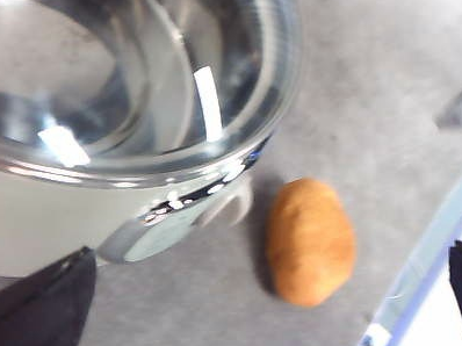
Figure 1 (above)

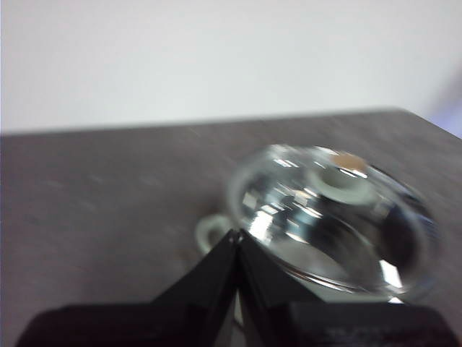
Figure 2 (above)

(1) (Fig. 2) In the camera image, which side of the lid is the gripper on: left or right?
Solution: Left
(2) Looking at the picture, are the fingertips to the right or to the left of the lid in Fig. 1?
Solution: Right
